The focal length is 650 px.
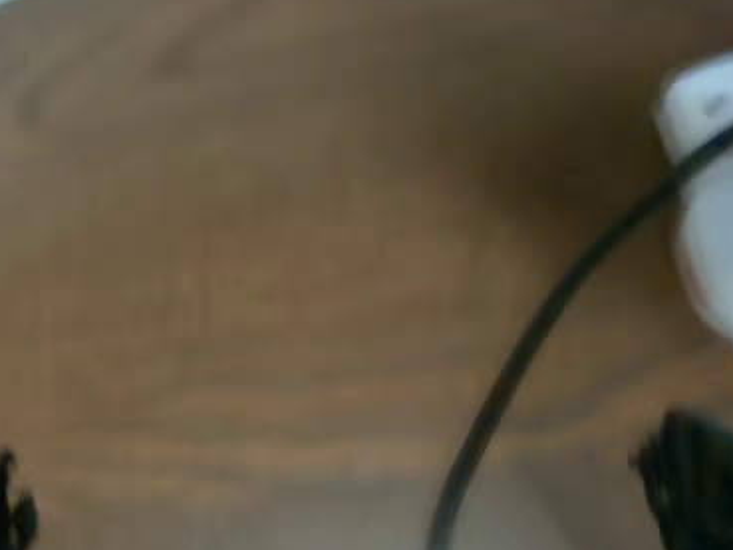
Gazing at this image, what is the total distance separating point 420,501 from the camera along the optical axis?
0.28 metres

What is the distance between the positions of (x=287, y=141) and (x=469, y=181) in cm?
9.8

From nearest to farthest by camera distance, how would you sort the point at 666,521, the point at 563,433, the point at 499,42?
the point at 666,521, the point at 563,433, the point at 499,42

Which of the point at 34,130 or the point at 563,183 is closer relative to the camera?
the point at 563,183

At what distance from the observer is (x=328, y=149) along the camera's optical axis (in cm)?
32.7

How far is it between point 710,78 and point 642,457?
0.15 metres

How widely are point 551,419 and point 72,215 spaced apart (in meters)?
0.28

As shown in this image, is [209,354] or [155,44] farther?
[155,44]

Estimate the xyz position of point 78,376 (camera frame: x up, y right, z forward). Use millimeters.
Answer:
(-54, -154, 333)

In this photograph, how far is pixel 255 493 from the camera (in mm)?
294

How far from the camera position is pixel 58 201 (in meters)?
0.37

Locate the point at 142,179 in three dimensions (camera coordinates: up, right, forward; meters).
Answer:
(0.054, -0.128, 0.355)

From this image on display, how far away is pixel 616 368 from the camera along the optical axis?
26.8 cm

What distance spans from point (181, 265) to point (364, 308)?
0.340 ft

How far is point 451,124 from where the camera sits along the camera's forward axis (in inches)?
12.30

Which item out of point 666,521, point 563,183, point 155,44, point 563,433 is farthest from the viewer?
point 155,44

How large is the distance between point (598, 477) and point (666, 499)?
18.9 centimetres

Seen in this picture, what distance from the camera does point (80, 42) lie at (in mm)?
396

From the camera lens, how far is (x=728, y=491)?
3.01 inches

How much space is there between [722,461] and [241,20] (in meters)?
0.35

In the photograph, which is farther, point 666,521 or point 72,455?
point 72,455

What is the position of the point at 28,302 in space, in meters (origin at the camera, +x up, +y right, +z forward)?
(-0.016, -0.195, 0.354)

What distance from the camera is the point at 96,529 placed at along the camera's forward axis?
0.31m
